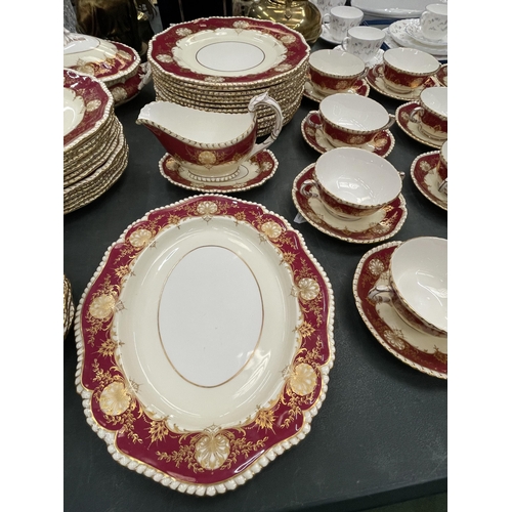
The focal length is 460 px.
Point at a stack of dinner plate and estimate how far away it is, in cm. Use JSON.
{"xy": [229, 67], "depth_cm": 71.6}
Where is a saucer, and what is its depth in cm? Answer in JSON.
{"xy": [390, 320], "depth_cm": 52.6}
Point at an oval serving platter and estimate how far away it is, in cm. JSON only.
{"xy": [204, 342], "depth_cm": 49.5}
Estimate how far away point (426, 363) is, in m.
0.496
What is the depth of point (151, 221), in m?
0.561
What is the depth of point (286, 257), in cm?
54.3
